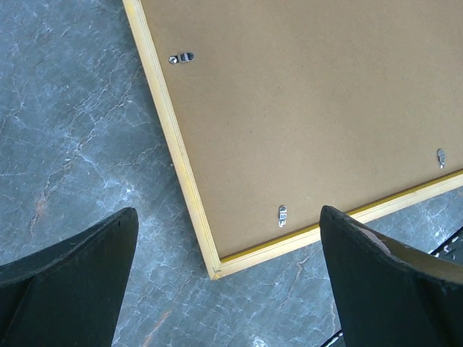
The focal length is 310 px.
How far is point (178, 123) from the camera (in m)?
0.302
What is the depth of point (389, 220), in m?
0.383
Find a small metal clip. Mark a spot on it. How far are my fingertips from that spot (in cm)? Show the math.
Where the fingertips would meet: pixel (228, 213), depth ≈ 14.9 cm
Small metal clip: pixel (185, 57), depth ≈ 29.3 cm
Ahead = object depth - fingertip depth = 29.3 - 14.9 = 14.4 cm
Right of the fingertips ≈ -4.2 cm
Down from the fingertips ≈ -12.9 cm
Total distance = sqrt(ahead^2 + right^2 + down^2) = sqrt(14.4^2 + (-4.2)^2 + (-12.9)^2) = 19.8 cm
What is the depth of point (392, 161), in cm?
36.9
